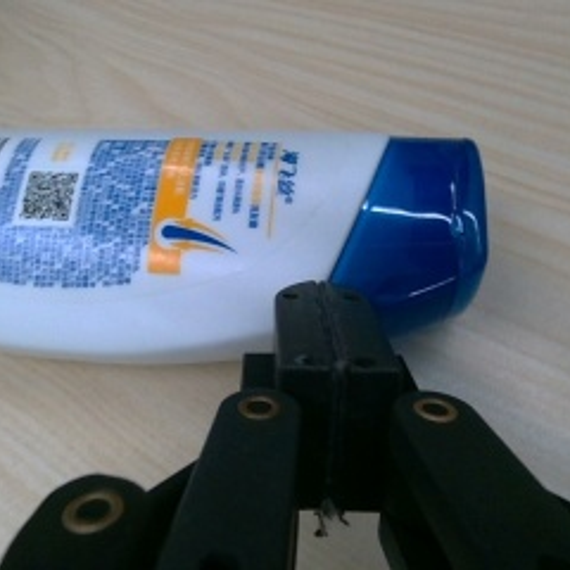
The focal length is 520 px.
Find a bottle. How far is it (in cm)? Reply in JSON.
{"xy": [108, 245], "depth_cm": 11.1}
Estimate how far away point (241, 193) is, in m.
0.112
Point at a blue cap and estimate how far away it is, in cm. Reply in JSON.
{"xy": [412, 262], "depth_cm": 11.1}
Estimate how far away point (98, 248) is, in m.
0.111
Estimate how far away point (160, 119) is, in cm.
17.5
